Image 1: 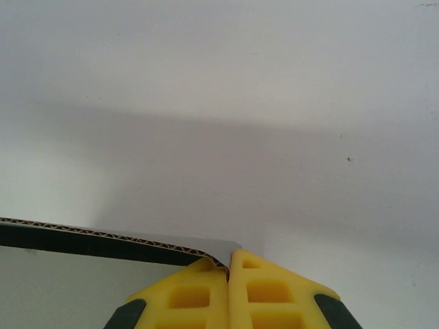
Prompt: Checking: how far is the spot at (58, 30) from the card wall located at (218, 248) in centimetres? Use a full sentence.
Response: Taking depth into account, the spot at (58, 30) and the card wall located at (218, 248) are 32.2 cm apart.

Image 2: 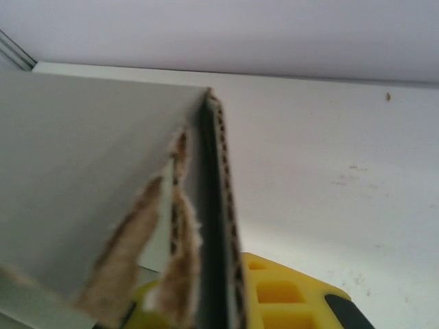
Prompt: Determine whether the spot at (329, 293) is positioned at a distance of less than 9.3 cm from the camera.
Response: Yes

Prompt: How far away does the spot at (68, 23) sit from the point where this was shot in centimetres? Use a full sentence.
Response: The estimated depth of the spot at (68, 23) from the camera is 50.9 cm.

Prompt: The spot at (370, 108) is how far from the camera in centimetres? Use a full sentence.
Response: The range from the camera to the spot at (370, 108) is 37.3 cm.

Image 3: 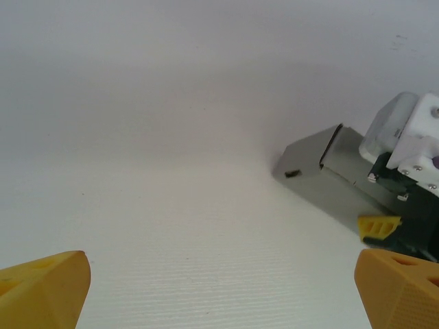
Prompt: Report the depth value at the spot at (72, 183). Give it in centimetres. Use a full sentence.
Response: Looking through the camera, the spot at (72, 183) is about 25.3 cm away.

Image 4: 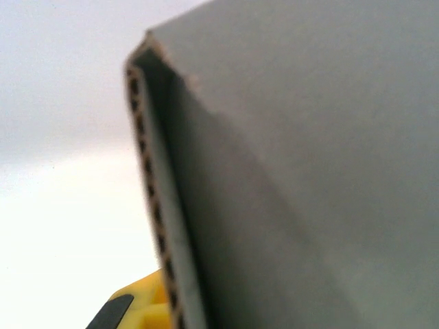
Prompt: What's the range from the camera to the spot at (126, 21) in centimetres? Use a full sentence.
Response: The spot at (126, 21) has a depth from the camera of 23.6 cm.

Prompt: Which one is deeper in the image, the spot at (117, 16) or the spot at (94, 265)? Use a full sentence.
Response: Looking at the spot at (94, 265) and the spot at (117, 16), the one further back is the spot at (117, 16).

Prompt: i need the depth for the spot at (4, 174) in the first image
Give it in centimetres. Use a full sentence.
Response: The spot at (4, 174) in the first image has a depth from the camera of 27.1 cm.

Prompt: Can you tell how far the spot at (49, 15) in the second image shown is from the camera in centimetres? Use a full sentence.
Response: The photo places the spot at (49, 15) in the second image shown at a depth of 50.4 cm.

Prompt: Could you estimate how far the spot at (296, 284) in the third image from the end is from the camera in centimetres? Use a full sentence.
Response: Relative to the camera, the spot at (296, 284) in the third image from the end sits at a depth of 6.9 cm.

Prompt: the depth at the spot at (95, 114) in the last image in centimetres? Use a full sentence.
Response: The camera's distance to the spot at (95, 114) in the last image comes out to 21.2 cm.

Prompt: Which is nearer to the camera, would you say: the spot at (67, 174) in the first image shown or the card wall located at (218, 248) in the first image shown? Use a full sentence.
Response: Comparing how far the spot at (67, 174) in the first image shown and the card wall located at (218, 248) in the first image shown are from the camera, the nearer is the card wall located at (218, 248) in the first image shown.

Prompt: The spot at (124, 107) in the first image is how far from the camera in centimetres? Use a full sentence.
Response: The camera sees the spot at (124, 107) in the first image at a depth of 26.9 cm.

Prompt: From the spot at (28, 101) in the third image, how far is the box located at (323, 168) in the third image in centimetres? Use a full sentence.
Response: Measured in 3D, the distance from the spot at (28, 101) in the third image to the box located at (323, 168) in the third image is 28.2 cm.

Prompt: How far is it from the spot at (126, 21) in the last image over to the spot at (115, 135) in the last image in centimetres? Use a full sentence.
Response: The estimated distance from the spot at (115, 135) in the last image to the spot at (126, 21) in the last image is 10.5 cm.

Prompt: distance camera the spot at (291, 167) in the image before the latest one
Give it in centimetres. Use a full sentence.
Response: In camera coordinates, the spot at (291, 167) in the image before the latest one has a depth of 26.5 cm.

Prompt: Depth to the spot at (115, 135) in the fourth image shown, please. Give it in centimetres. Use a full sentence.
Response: The spot at (115, 135) in the fourth image shown appears at a camera distance of 21.6 cm.

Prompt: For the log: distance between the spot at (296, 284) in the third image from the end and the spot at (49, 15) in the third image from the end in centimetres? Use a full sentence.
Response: The spot at (296, 284) in the third image from the end and the spot at (49, 15) in the third image from the end are 63.8 cm apart.

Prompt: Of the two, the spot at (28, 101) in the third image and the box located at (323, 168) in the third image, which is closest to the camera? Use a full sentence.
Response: Comparing the spot at (28, 101) in the third image and the box located at (323, 168) in the third image, the smaller distance from the camera belongs to the box located at (323, 168) in the third image.

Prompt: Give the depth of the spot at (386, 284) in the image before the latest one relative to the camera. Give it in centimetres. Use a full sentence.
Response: The spot at (386, 284) in the image before the latest one lies at roughly 7.8 cm from the camera.

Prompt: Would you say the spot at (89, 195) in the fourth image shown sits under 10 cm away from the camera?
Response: No

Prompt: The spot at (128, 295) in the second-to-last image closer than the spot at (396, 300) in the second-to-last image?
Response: No

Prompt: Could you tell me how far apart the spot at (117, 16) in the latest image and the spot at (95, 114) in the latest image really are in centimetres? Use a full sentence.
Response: Taking depth into account, the spot at (117, 16) in the latest image and the spot at (95, 114) in the latest image are 9.3 cm apart.

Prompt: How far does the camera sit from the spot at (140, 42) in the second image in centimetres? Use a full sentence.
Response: The depth of the spot at (140, 42) in the second image is 49.4 cm.

